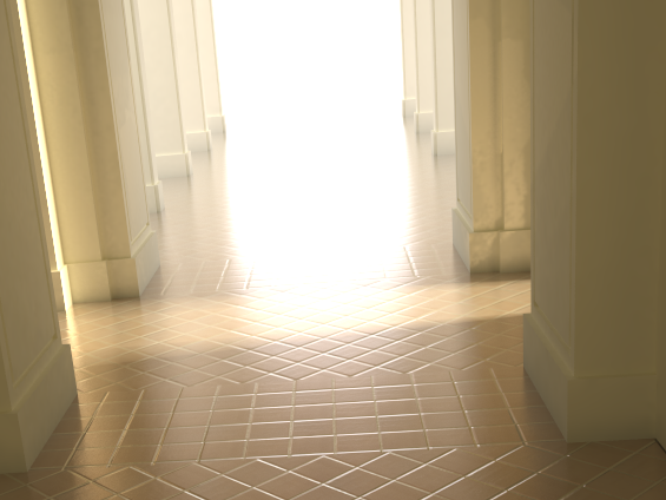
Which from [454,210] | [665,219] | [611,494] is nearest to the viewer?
[611,494]

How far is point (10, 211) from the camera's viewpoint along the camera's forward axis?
690 centimetres

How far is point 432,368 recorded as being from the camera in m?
8.11

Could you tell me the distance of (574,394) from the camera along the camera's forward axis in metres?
6.50

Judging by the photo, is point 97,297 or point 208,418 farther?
point 97,297

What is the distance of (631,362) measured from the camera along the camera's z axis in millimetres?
6516

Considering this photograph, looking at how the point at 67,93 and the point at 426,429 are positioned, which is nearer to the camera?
the point at 426,429

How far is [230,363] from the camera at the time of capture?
855cm

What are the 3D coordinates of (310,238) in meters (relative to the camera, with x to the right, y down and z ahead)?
(-0.29, -0.13, 13.28)

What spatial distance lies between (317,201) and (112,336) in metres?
6.85

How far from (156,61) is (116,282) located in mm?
9318

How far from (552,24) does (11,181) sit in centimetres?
367

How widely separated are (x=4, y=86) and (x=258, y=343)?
10.5ft

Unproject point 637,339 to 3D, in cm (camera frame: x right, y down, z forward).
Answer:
(185, 55, 648)

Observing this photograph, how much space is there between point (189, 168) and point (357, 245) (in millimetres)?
7933

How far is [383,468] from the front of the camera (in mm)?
6338

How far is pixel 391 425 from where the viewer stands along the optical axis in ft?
23.0

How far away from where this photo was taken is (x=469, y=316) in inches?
371

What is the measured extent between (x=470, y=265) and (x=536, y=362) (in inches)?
139

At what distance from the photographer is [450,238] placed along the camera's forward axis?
12672 mm

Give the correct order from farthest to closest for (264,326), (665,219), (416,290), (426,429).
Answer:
(416,290), (264,326), (426,429), (665,219)

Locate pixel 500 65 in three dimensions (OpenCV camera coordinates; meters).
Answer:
(1.62, -1.78, 10.57)

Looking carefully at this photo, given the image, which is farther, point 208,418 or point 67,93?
point 67,93
